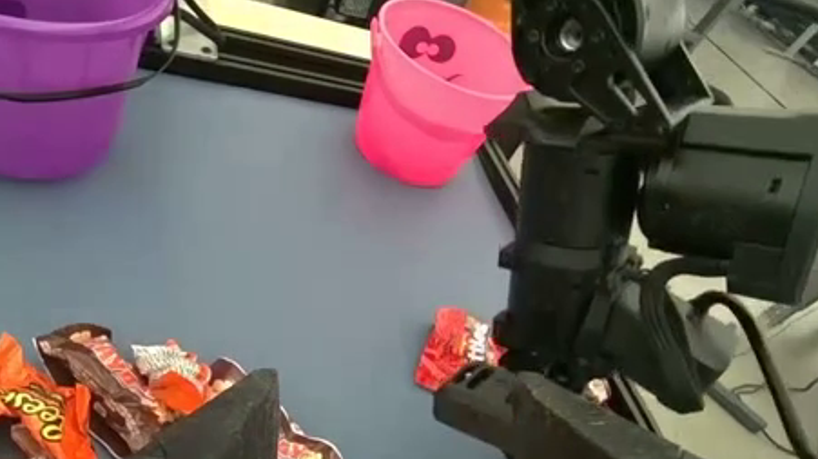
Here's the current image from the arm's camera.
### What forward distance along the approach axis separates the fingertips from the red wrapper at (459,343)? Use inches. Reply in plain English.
Close to 11.3 inches.

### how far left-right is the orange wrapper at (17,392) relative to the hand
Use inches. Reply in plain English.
For the orange wrapper at (17,392): 6.4 inches to the left.

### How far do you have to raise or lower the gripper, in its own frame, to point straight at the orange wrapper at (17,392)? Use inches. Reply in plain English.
In the gripper's frame, the vertical correction needed to align with the orange wrapper at (17,392) is 3.2 inches down.

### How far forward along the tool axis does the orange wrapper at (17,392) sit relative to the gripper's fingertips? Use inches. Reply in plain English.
About 5.5 inches, forward only.

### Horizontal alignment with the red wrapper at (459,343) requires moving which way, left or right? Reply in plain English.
Right, no doubt.

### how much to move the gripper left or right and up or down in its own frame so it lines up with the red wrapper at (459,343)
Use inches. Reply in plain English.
The sideways and vertical offset from the gripper's axis to the red wrapper at (459,343) is 2.8 inches to the right and 5.1 inches down.

